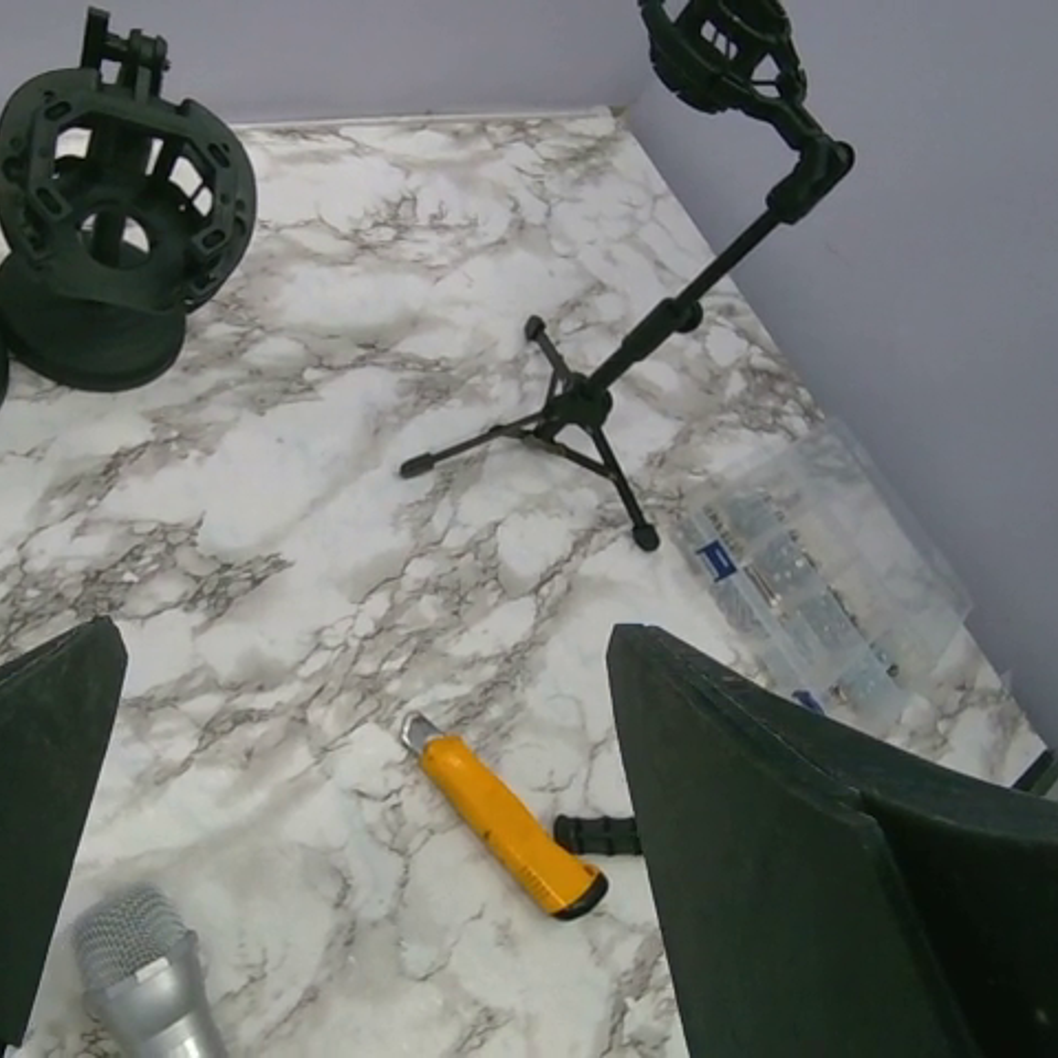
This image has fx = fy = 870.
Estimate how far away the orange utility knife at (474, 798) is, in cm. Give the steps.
Physical size ≈ 13.9 cm
Opposite edges: (402, 730), (590, 909)
Size in the image = √((590 − 402)² + (909 − 730)²) = 260 px
Depth = focal length × physical size ÷ size in the image = 870 × 13.9 ÷ 260 = 46.5 cm
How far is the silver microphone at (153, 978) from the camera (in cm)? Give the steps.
Physical size ≈ 4.5 cm
Opposite edges: (87, 997), (200, 966)
Size in the image = √((200 − 87)² + (997 − 966)²) = 117 px
Depth = focal length × physical size ÷ size in the image = 870 × 4.5 ÷ 117 = 33.5 cm
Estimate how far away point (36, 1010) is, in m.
0.362
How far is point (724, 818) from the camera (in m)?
0.100
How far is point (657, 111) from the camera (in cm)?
88.1
